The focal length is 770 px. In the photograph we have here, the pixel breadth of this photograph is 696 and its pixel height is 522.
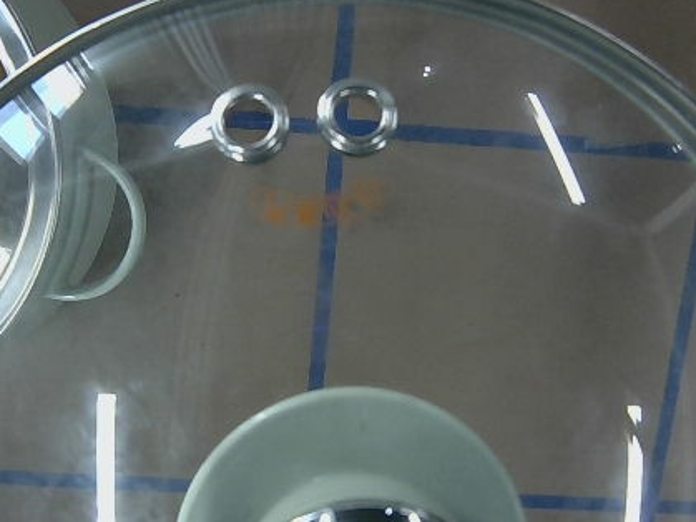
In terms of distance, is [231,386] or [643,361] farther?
[643,361]

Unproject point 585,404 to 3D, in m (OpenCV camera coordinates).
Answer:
(0.160, 0.097, 0.525)

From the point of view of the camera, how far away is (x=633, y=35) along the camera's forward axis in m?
0.47

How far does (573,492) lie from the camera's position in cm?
54.1

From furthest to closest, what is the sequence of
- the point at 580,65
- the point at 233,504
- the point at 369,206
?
the point at 369,206 → the point at 580,65 → the point at 233,504

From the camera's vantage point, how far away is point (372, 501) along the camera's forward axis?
0.13 meters

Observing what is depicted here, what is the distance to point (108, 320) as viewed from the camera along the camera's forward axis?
42.2 centimetres

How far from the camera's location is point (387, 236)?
48.9 cm

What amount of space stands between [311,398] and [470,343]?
1.225 ft

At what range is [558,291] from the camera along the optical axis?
0.45 meters

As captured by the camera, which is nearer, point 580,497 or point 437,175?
point 437,175

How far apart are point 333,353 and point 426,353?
64 millimetres

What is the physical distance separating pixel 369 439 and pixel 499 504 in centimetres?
2.9

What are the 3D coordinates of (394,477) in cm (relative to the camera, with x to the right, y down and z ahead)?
(0.9, 4.2, 14.6)

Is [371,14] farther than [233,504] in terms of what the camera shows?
Yes

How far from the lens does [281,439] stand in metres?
0.15

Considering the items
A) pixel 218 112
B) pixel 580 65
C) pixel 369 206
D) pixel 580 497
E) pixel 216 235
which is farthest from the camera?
pixel 580 497

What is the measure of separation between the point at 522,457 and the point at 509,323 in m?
0.09

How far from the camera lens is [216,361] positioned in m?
0.45

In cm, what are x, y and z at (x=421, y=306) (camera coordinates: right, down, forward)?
(4.8, 3.0, 50.7)

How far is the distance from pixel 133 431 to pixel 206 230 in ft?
0.42

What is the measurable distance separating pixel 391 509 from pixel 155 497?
1.137ft

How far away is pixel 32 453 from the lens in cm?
41.7
